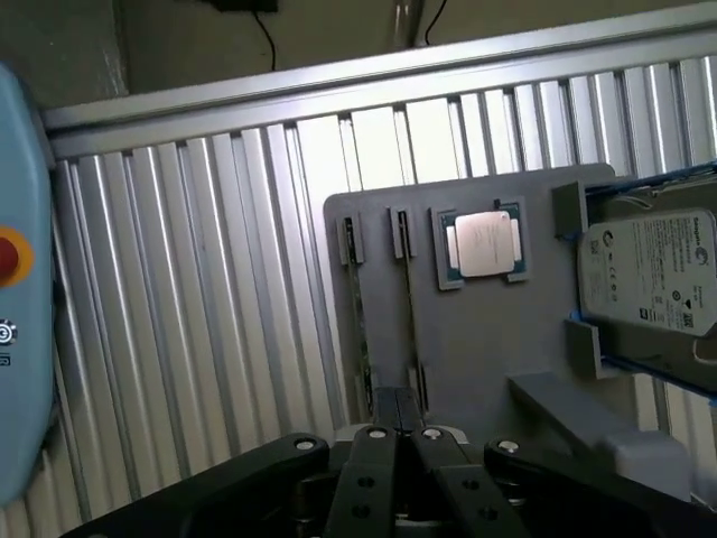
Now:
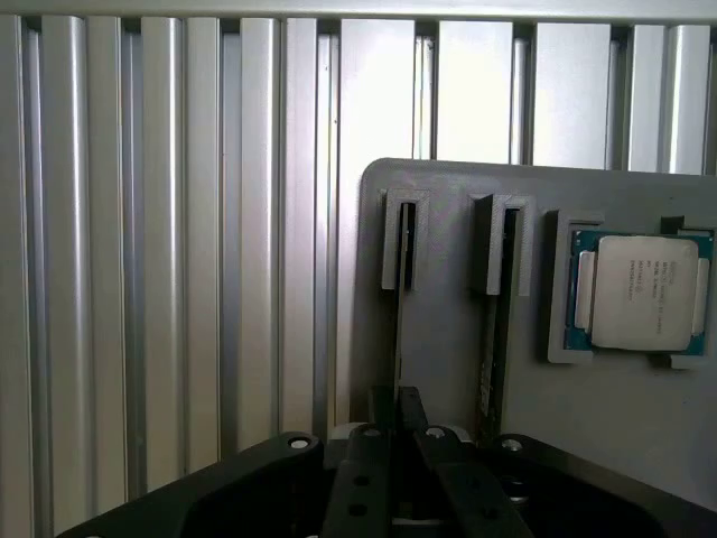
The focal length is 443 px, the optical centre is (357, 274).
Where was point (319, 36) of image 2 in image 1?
[286, 131]
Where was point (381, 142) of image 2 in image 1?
[331, 185]
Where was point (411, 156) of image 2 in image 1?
[348, 191]
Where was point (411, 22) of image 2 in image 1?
[335, 116]
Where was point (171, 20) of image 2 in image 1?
[203, 139]
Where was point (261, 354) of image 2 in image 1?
[284, 316]
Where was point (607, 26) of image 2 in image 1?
[444, 99]
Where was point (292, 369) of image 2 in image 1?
[303, 321]
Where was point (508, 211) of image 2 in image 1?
[399, 213]
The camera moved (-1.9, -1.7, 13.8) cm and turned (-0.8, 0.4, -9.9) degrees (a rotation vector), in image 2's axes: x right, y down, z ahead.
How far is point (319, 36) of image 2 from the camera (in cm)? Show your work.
Same point in image 1: (286, 131)
Lens distortion: small
With the camera's turn undone = (286, 131) rotated by (0.8, -0.4, 9.9) degrees = (309, 114)
Disparity in y = 114 - 36 = 78 px
Pixels from centre = 114 - 274 = -160 px
Depth = (focal length × move down - pixels from centre × move ahead) / disparity = (443 × (-1.7) - (-160) × 13.8) / 78 = (-753.1 - (-2208)) / 78 = 1454.9 / 78 = 18.7 cm
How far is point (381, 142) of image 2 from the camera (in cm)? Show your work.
Same point in image 1: (331, 185)
Lens distortion: small
With the camera's turn undone = (331, 185) rotated by (0.8, -0.4, 9.9) degrees = (344, 175)
Disparity in x = 344 - 381 = -37 px
Pixels from centre = 344 - 357 = -13 px
Depth = (focal length × move right - pixels from centre × move ahead) / disparity = (443 × (-1.9) - (-13) × 13.8) / (-37) = (-841.7 - (-179.4)) / (-37) = -662.3 / (-37) = 17.9 cm
